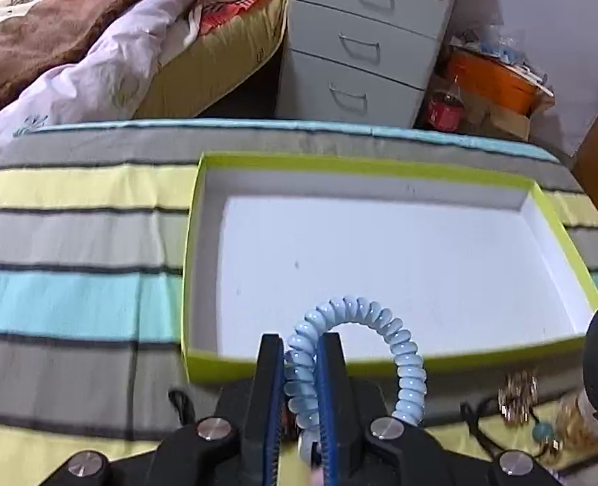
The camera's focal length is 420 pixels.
### Looking at this photo, what's the depth of the spot at pixel (417,2)?
Roughly 0.810 metres.

### Looking at this photo, what's the depth of the spot at pixel (482,400)?
Roughly 0.220 metres.

### Looking at this photo, what's the depth of the spot at pixel (375,154)?
Roughly 0.360 metres.

### Looking at this photo, what's the depth of the spot at pixel (549,87)?
Roughly 1.142 metres.

### Looking at this photo, what's the depth of the spot at pixel (64,152)?
Roughly 0.309 metres.

### Looking at this photo, what's the depth of the spot at pixel (447,72)?
Roughly 1.042 metres.

